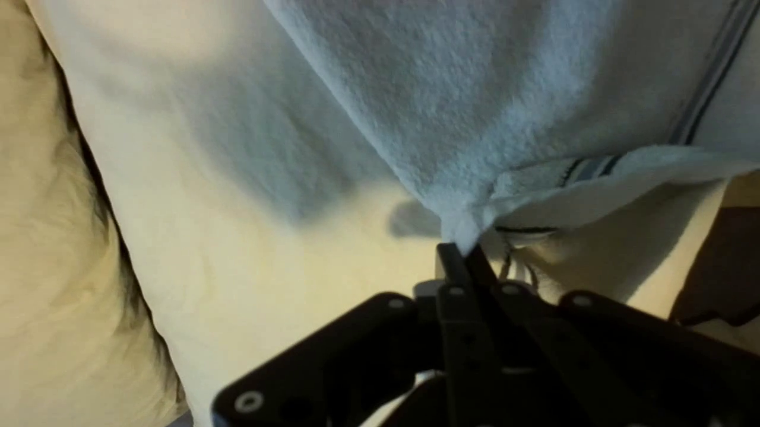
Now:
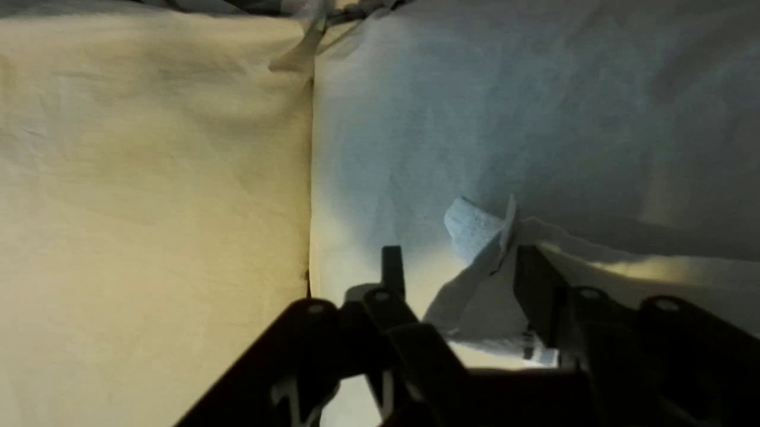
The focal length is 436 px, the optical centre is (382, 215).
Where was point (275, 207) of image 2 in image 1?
out of view
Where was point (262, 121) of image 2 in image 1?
out of view
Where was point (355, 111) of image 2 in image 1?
out of view
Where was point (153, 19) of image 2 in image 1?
out of view
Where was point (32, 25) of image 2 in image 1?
out of view
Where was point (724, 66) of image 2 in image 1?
out of view
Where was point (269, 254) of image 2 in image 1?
out of view
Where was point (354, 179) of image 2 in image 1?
out of view
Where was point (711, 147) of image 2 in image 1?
out of view
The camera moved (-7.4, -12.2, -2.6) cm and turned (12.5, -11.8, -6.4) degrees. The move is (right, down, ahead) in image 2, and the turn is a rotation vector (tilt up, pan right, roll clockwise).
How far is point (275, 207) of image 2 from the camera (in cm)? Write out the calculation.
Match in image 1: out of view, so can't triangulate
Depth by eye ≈ 29.4 cm
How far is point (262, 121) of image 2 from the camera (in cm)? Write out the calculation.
Match in image 1: out of view, so can't triangulate
Depth by eye ≈ 27.9 cm
